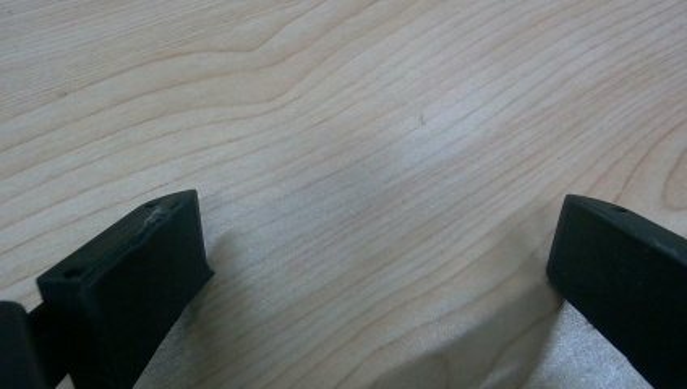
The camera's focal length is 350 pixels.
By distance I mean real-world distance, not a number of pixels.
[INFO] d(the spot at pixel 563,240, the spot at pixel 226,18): 134 millimetres
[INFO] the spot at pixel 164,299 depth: 69 millimetres
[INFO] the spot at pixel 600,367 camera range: 85 millimetres
